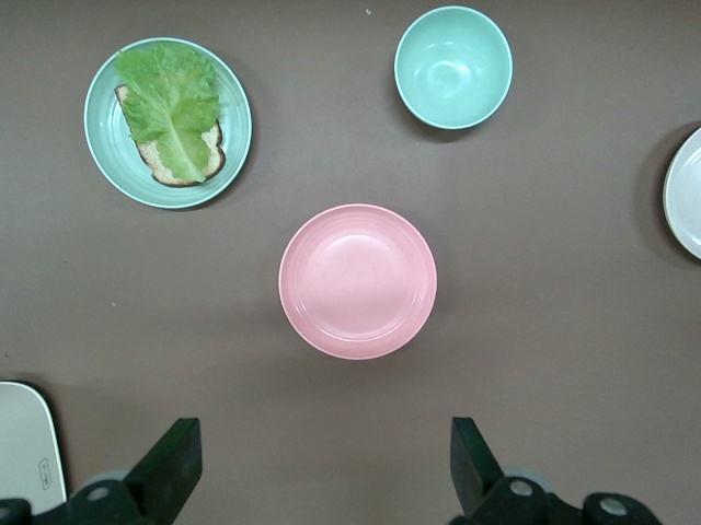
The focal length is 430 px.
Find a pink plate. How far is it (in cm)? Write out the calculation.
Location: (356, 283)
Edge pixels: (302, 337), (413, 226)
Size in pixels = √((413 − 302)² + (337 − 226)²) = 157 px
Real size ≈ 19.7 cm
Distance from the camera = focal length × real size / size in pixels = 430 × 19.7 / 157 = 54.0 cm
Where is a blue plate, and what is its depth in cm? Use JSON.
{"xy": [113, 148], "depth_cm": 52.8}
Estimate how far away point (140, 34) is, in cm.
52.4
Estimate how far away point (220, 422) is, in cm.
57.8
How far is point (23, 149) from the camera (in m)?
0.536
